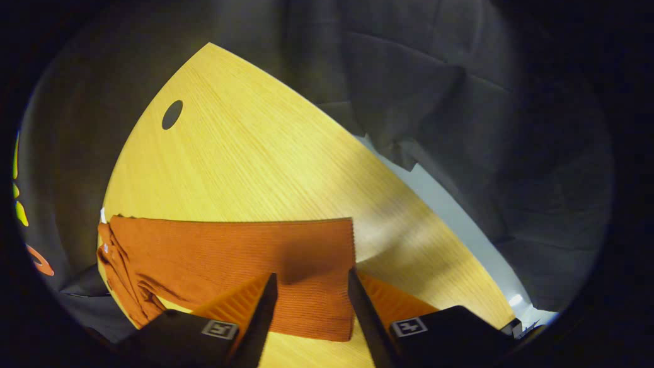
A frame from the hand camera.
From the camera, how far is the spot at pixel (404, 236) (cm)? around 12.1 cm
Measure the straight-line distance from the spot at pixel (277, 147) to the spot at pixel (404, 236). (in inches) around 4.8 in
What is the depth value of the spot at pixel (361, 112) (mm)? around 652 mm
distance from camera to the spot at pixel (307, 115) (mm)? around 154 mm
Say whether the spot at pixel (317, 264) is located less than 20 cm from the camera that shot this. yes
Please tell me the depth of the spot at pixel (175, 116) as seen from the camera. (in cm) around 22.2 cm
